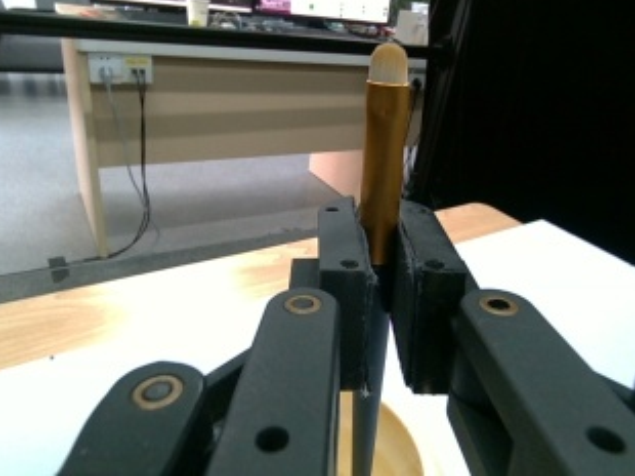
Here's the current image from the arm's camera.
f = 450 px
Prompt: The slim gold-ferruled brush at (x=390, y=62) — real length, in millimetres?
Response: 46 mm.

